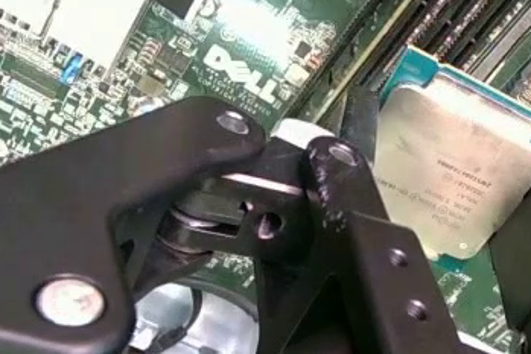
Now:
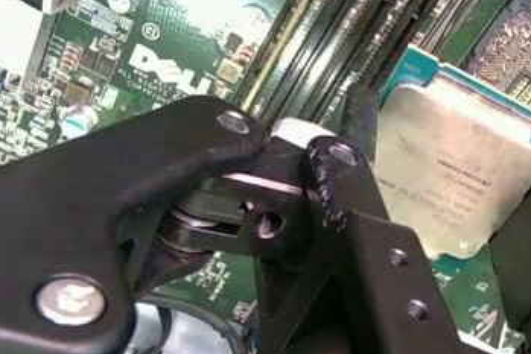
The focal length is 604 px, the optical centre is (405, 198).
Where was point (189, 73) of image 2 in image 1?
[257, 75]
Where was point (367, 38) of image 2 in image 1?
hidden
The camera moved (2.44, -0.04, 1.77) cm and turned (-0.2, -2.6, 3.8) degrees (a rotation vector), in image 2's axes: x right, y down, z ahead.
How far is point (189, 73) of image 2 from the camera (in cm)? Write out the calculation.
In image 1: (257, 75)
Lens distortion: small
Corrected for the turn = (257, 75) rotated by (0.2, 2.6, -3.8) degrees = (278, 83)
Shift in x = 278 − 189 = 89 px
Pixels from centre = 278 − 405 = -127 px
Depth = (focal length × move right − pixels from centre × move ahead) ÷ shift = (604 × 2.44 − (-127) × 1.77) ÷ 89 = (1473.76 − (-224.79)) ÷ 89 = 1698.55 ÷ 89 = 19.1 cm
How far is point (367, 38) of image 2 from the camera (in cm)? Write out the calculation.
In image 1: hidden, so can't triangulate
Depth ≈ 18.2 cm
